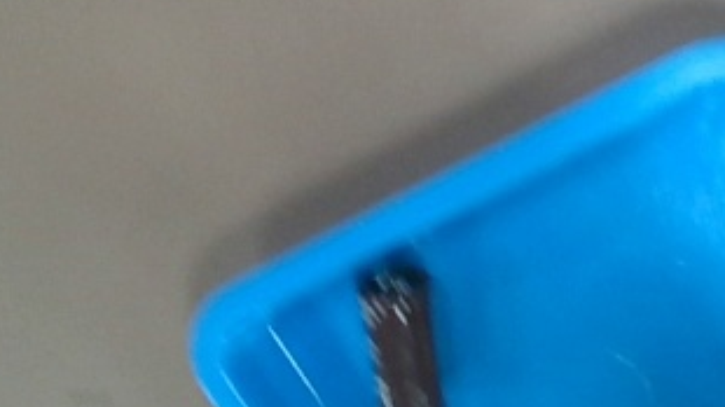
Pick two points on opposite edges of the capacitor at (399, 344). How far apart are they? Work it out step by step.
Actual size: about 2.6 cm
Edge pixels: (369, 350), (436, 338)
Apparent size = sqrt((436 - 369)^2 + (350 - 338)^2) = 68 px
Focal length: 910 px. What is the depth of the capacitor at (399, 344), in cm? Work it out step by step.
Depth = focal length * actual size / apparent size = 910 * 2.6 / 68 = 34.8 cm
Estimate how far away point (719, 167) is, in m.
0.340
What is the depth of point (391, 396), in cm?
35.6
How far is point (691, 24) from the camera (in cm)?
32.8
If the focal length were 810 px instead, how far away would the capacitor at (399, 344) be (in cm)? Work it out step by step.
Depth = focal length * actual size / apparent size = 810 * 2.6 / 68 = 31.0 cm
